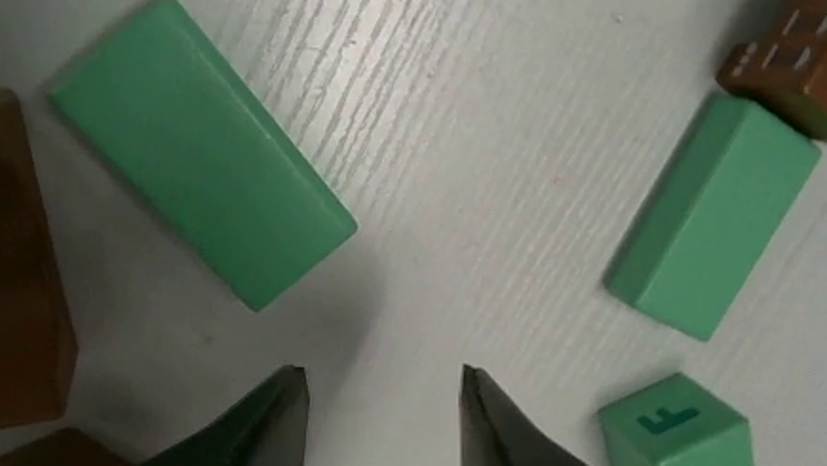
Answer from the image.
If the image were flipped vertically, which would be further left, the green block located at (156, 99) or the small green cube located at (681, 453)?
the green block
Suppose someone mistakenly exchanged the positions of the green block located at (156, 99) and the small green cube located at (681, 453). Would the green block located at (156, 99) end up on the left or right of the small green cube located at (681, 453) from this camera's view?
right
